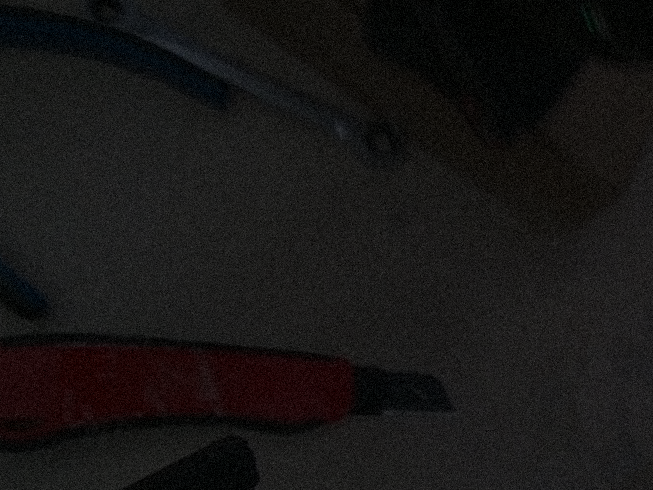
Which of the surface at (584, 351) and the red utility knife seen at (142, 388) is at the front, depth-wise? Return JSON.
{"estimate": "red utility knife seen at (142, 388)"}
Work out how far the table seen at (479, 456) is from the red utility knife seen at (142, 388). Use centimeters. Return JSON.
{"estimate_cm": 13.9}
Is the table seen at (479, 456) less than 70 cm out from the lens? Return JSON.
{"estimate": true}
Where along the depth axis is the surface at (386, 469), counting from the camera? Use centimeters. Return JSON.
{"estimate_cm": 34.3}
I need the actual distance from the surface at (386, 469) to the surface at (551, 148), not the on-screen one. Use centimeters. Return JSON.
{"estimate_cm": 14.9}
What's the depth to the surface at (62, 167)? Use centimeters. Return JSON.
{"estimate_cm": 35.3}
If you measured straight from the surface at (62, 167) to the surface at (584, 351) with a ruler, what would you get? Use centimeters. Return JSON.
{"estimate_cm": 23.1}
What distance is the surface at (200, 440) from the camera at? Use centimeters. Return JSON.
{"estimate_cm": 33.4}
